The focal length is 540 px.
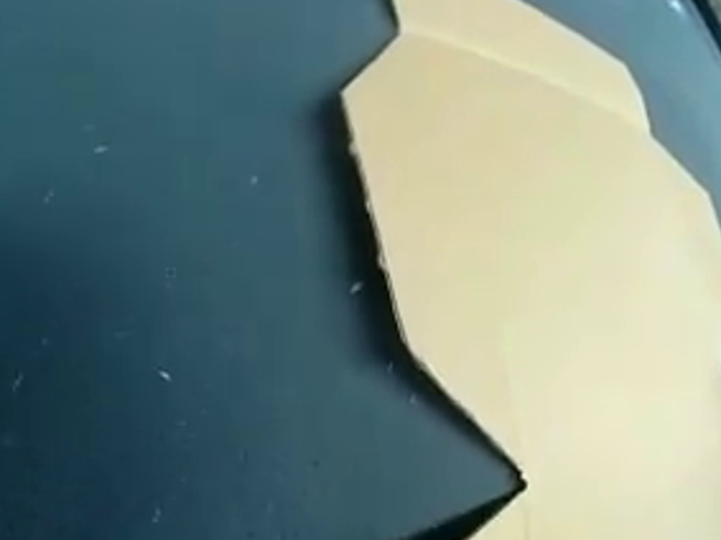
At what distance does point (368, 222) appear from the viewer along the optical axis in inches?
5.12

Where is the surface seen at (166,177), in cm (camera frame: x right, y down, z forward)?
(-3.9, -2.0, 10.5)

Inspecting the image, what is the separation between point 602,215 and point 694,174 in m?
0.17

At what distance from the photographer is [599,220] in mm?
200

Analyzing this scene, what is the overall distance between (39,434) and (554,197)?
6.77 inches

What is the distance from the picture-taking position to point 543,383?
0.487ft

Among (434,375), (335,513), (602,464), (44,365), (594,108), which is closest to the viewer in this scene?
(44,365)

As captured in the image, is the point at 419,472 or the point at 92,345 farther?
the point at 419,472

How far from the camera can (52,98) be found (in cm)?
9.6

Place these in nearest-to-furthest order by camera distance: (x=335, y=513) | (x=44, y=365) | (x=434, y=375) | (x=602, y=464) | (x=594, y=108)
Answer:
(x=44, y=365)
(x=335, y=513)
(x=434, y=375)
(x=602, y=464)
(x=594, y=108)

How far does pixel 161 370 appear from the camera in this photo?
9.1cm

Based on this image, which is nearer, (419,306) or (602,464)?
(419,306)

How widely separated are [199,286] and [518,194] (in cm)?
11.1

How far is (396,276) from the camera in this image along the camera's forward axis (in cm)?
12.6

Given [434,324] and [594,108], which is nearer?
[434,324]

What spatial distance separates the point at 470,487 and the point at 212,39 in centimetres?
12.9

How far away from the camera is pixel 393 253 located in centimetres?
12.9

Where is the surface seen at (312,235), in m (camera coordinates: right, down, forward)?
(-0.011, -0.008, 0.119)

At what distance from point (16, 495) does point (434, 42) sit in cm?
17.5

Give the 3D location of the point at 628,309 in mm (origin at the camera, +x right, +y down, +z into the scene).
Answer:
(105, 12, 192)

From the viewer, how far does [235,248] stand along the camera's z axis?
0.11m

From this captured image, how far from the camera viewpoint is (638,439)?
17.3 centimetres

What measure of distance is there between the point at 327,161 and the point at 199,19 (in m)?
0.05
